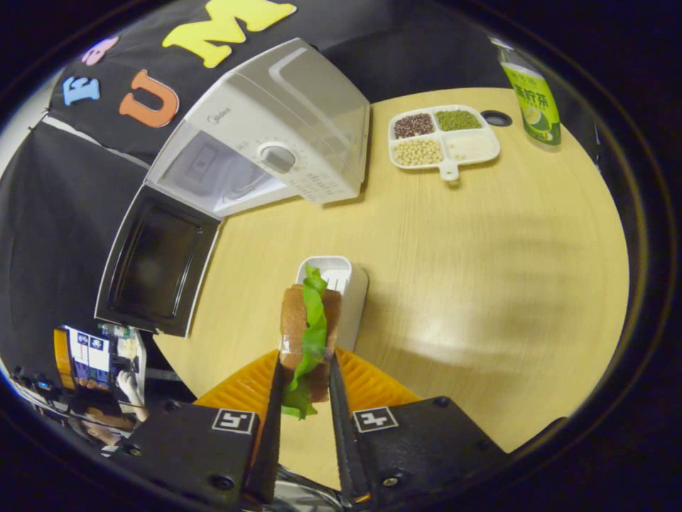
Prompt: I'd like to know which is nearer the camera: the sandwich @ column 306, row 334 or point column 269, row 99. Tell me briefly.
Response: the sandwich @ column 306, row 334

Prompt: Depth of point column 159, row 375 minus depth of point column 227, row 139? Answer in a sentence.
Response: Point column 159, row 375 is farther by 68.8 centimeters.

Prompt: How far away does point column 381, row 425 sit from the point where this was shot? Tell me briefly.
Response: About 5.7 centimeters from the camera.

